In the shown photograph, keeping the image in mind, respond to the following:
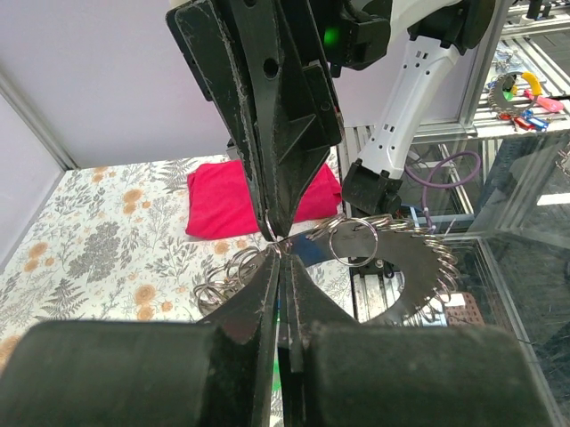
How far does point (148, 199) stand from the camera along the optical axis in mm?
783

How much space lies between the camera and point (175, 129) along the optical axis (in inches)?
33.81

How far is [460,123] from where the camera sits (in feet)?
2.641

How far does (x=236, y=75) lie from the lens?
0.563ft

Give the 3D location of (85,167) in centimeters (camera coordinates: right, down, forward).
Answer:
(-56.0, -14.1, 95.5)

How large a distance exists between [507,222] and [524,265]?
0.147 m

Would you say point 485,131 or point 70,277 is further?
point 485,131

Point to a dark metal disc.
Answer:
[419, 267]

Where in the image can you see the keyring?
(270, 230)

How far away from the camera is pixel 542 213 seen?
96.6 cm

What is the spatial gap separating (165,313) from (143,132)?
0.493 m

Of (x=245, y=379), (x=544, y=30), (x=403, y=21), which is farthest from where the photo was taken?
(x=544, y=30)

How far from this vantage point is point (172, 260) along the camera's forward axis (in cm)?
66.2

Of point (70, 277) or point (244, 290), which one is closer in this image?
point (244, 290)

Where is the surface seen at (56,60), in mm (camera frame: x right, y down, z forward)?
(-493, -339, 731)

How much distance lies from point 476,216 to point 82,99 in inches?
48.26

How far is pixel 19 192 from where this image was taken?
795 mm

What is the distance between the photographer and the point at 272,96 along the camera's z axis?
0.541 feet

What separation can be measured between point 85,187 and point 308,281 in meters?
0.899
